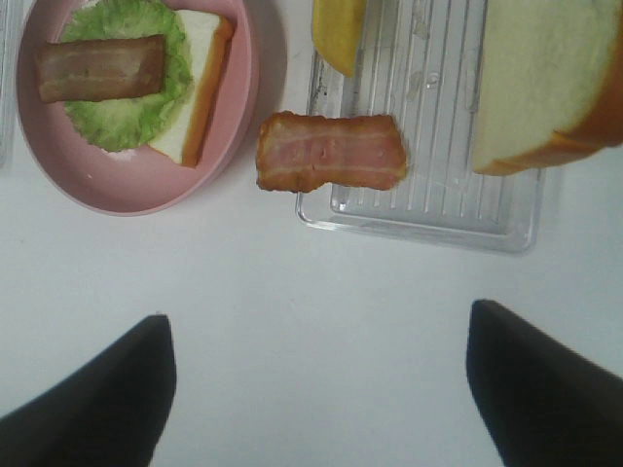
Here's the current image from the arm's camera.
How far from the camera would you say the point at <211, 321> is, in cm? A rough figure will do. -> about 36 centimeters
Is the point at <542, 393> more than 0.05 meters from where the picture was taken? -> yes
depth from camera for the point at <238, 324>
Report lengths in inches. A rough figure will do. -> about 14 inches
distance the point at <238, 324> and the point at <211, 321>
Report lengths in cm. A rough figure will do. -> about 2 centimeters
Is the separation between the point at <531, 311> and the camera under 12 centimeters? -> no
